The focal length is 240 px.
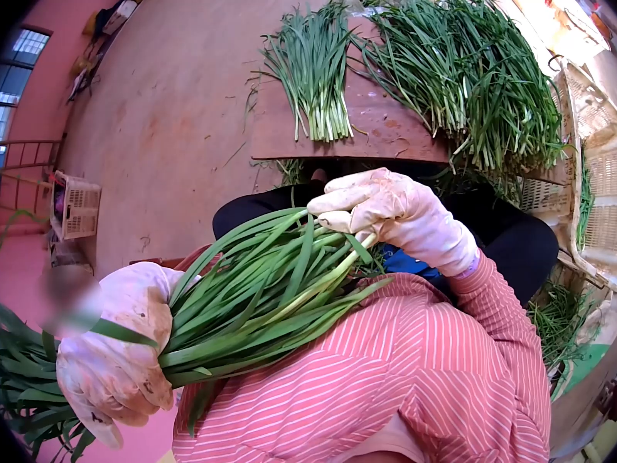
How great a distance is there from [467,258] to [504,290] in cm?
8.4

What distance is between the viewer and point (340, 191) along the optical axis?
0.235 m

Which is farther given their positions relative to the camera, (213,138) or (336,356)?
(213,138)

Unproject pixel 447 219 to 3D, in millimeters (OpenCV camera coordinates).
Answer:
(133, -12, 199)

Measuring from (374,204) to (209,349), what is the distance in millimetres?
173

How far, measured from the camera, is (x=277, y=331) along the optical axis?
15.9cm

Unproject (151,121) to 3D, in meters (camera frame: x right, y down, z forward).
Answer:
(-1.009, -0.700, 1.142)

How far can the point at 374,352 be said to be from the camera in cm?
18.3

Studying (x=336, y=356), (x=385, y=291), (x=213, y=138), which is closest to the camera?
(x=336, y=356)

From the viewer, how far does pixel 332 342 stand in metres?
0.202

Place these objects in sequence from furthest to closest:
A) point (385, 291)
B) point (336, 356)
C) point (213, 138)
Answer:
point (213, 138), point (385, 291), point (336, 356)

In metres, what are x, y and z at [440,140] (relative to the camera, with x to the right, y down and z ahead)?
(0.260, -0.182, 0.392)

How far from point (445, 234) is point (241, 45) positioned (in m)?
1.333

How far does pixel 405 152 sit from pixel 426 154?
0.145 ft

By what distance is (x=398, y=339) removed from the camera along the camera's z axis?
19.2cm

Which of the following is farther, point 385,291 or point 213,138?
point 213,138

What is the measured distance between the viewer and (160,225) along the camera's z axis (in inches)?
43.25

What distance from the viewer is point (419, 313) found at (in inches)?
8.62

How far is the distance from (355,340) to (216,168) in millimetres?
962

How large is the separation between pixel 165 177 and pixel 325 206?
1.175m

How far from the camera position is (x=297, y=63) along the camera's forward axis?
0.440m

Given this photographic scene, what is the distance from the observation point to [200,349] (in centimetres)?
12.1
